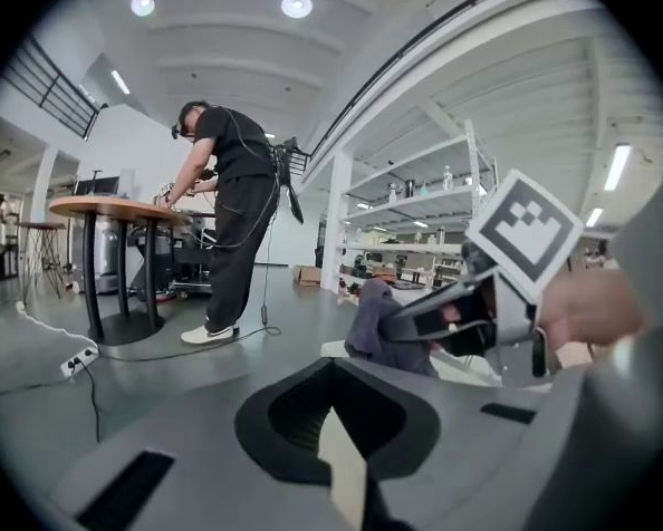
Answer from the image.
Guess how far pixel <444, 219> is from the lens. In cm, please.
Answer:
167.6
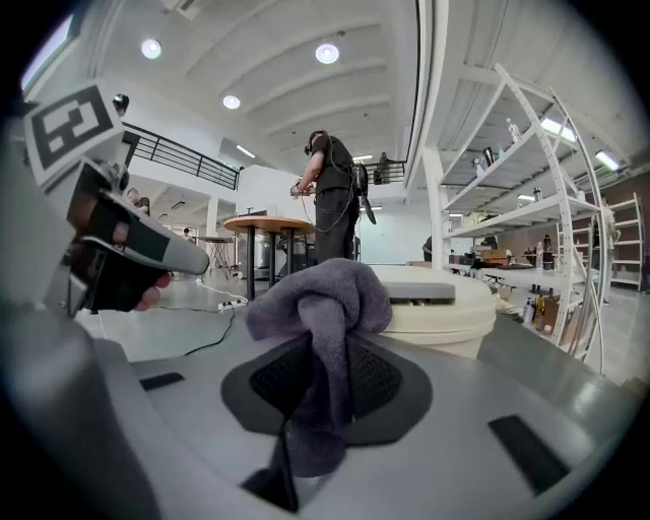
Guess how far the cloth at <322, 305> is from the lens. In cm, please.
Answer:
9.6
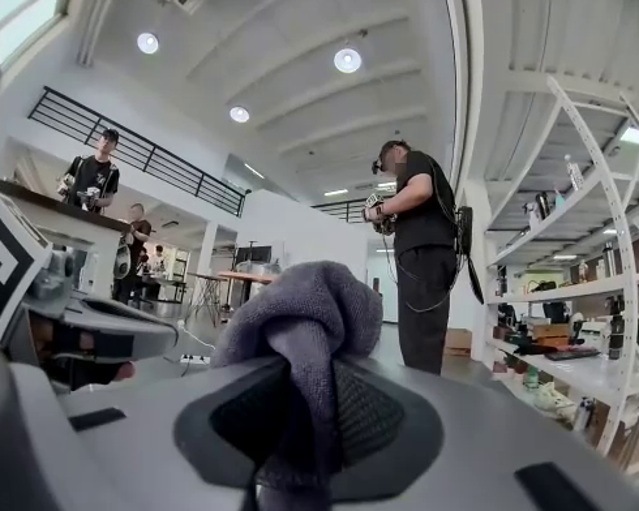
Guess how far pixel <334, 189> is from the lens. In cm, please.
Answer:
869.2
